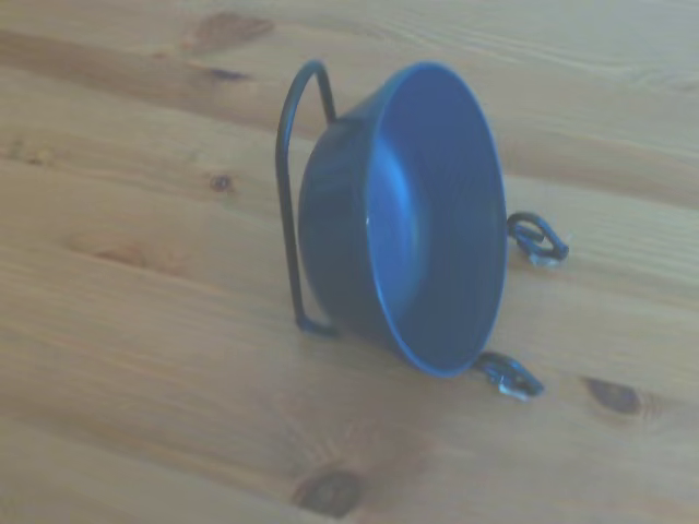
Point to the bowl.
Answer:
<415, 217>
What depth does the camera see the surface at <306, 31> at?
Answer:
17.2 inches
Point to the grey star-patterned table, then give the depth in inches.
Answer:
no grey star-patterned table visible
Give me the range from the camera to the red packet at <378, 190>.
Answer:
not in view
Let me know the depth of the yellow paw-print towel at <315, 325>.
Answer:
not in frame
